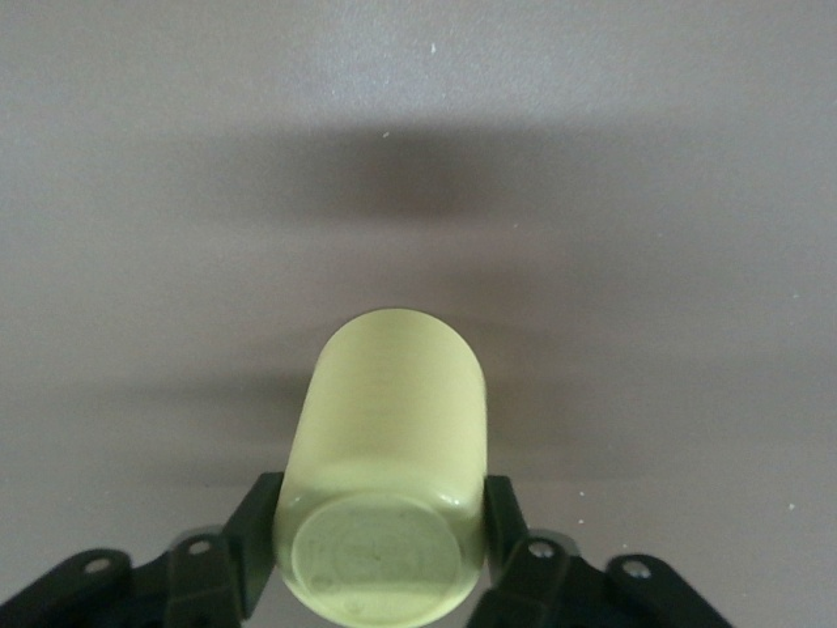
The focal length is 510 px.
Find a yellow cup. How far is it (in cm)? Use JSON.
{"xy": [379, 542], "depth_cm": 12.7}
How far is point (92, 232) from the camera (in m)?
0.186
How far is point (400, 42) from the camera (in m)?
0.162
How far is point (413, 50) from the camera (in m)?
0.162
